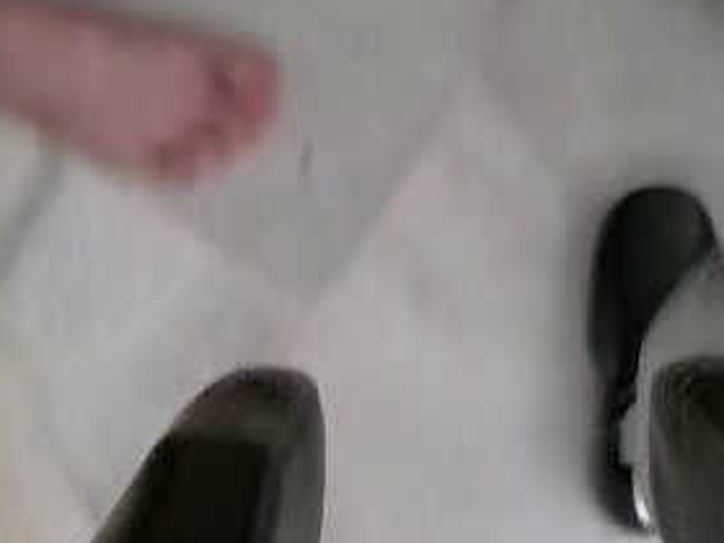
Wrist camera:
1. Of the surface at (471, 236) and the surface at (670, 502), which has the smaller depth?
The surface at (670, 502)
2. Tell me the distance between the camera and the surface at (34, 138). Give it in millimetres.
672 mm
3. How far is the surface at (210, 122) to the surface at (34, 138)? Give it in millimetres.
123 mm
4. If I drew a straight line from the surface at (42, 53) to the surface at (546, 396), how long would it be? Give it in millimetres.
353 mm
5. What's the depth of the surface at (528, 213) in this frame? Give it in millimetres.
620 mm
